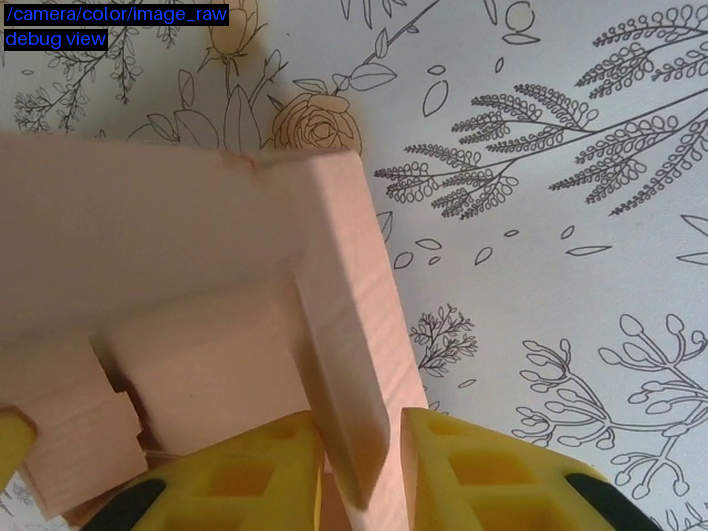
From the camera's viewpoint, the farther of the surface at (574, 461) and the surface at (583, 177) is the surface at (583, 177).
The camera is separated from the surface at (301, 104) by 116 mm.
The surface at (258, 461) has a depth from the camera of 71 mm.
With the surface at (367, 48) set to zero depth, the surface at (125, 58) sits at 27 mm.
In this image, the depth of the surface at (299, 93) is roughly 115 mm.
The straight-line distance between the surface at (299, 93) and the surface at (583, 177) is 74 mm.
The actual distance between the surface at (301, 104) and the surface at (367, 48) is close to 23 mm.
